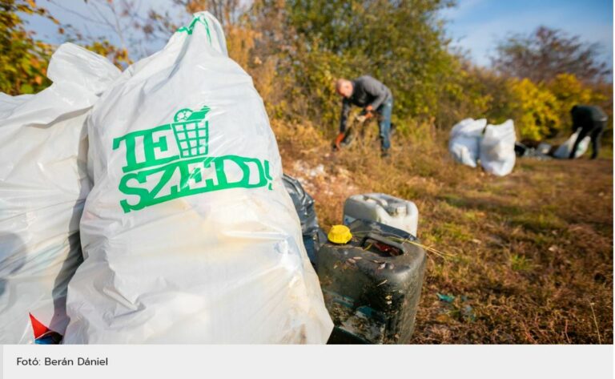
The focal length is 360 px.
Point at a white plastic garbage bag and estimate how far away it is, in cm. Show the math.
Position in the image: (189, 211)
Endpoints: (172, 36), (206, 341)
Span in pixels = √((206 − 172)² + (341 − 36)²) = 307 px
Real span ≈ 67.3 cm
Depth = focal length × real span / span in pixels = 360 × 67.3 / 307 = 78.9 cm
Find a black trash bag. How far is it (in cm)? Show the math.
Position in the image: (306, 217)
Endpoints: (291, 176), (315, 267)
Span in pixels = √((315 − 291)² + (267 − 176)²) = 94 px
Real span ≈ 33.1 cm
Depth = focal length × real span / span in pixels = 360 × 33.1 / 94 = 126.8 cm
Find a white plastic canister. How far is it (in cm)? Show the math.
Position in the image: (382, 211)
Endpoints: (343, 204), (418, 217)
Span in pixels = √((418 − 343)² + (217 − 204)²) = 76 px
Real span ≈ 28.0 cm
Depth = focal length × real span / span in pixels = 360 × 28.0 / 76 = 132.6 cm
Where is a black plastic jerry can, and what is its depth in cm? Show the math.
Position in the image: (371, 282)
Endpoints: (366, 221), (375, 343)
Span in pixels = √((375 − 366)² + (343 − 221)²) = 122 px
Real span ≈ 32.4 cm
Depth = focal length × real span / span in pixels = 360 × 32.4 / 122 = 95.6 cm
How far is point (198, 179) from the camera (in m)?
0.792
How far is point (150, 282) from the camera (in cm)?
73.2
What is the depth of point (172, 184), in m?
0.788
